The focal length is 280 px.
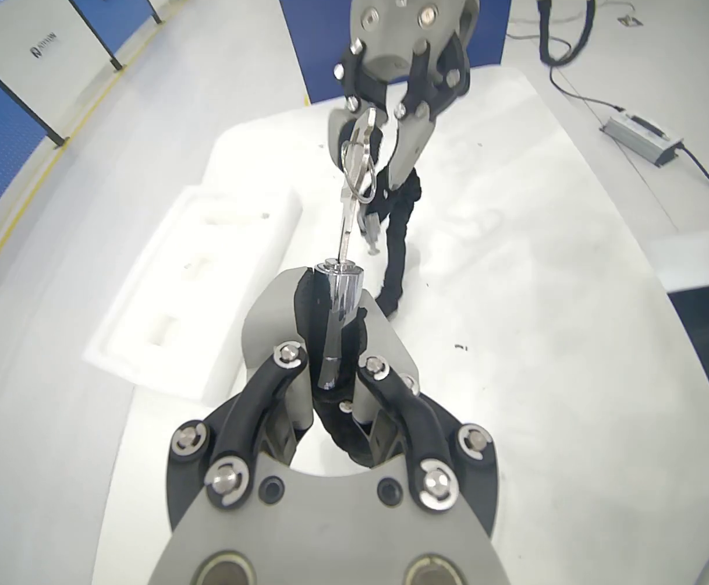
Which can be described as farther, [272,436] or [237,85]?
[237,85]

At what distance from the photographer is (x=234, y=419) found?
0.227 feet

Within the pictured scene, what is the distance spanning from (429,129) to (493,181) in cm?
24.2

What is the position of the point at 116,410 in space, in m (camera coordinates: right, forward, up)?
(-0.920, 0.969, -0.457)

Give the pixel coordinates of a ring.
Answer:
[364,178]

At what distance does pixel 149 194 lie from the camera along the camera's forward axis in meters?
1.57

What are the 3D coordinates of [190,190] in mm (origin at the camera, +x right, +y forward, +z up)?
(-268, 433, 168)

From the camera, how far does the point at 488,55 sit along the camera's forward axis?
0.54 m

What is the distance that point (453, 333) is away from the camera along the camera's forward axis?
0.965 ft

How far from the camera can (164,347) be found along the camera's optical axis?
304 millimetres

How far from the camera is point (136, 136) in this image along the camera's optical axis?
198.9 centimetres

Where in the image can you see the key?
(346,227)

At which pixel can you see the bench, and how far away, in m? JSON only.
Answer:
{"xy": [529, 331], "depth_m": 0.283}

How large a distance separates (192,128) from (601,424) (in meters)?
2.44

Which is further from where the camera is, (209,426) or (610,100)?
(610,100)

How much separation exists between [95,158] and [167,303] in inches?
105.97

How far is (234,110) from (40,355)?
185.9cm

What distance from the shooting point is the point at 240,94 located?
1934 millimetres

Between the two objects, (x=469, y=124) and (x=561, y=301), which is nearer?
(x=561, y=301)

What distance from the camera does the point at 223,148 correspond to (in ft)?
1.80

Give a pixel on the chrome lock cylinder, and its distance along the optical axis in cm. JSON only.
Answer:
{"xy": [333, 355], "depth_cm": 10.8}
